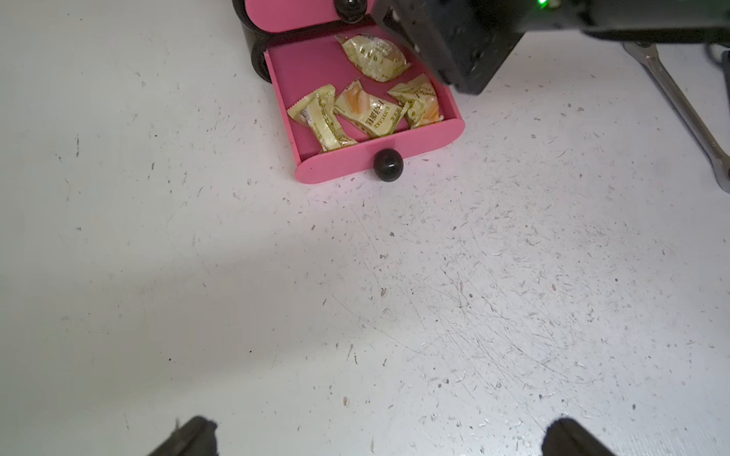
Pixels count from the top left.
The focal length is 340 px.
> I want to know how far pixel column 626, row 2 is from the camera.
Its depth is about 0.12m.
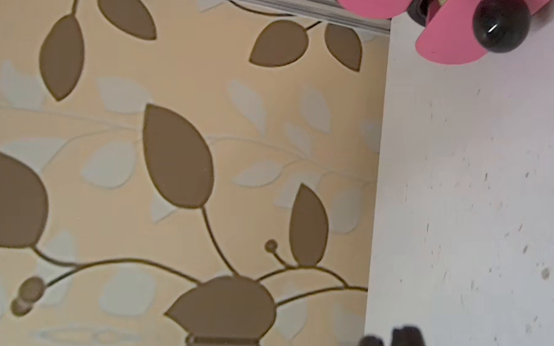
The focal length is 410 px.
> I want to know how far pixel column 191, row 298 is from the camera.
Its depth is about 0.60m.
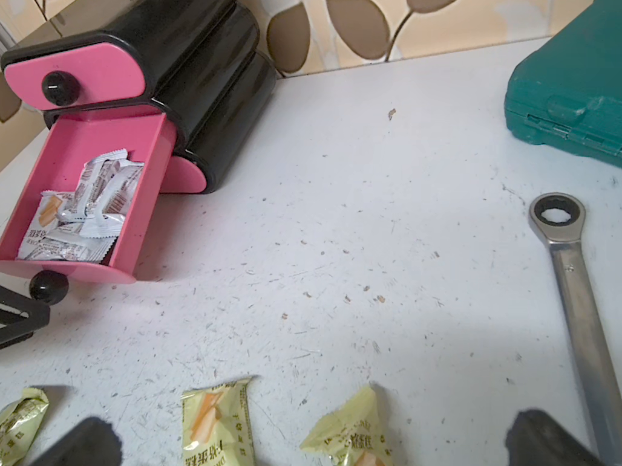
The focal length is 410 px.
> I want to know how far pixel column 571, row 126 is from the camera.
Its depth is about 0.31m.
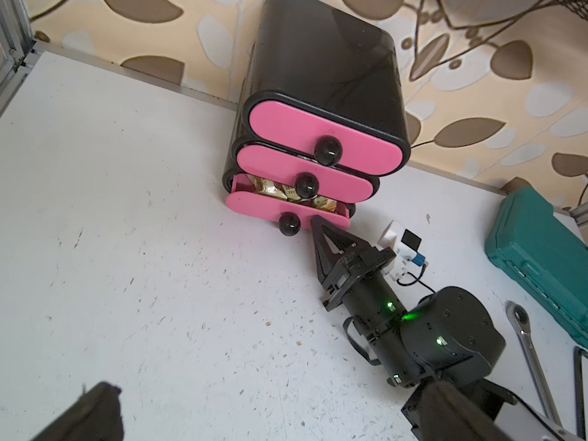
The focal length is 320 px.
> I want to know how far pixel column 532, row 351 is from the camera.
Its depth is about 0.52m.
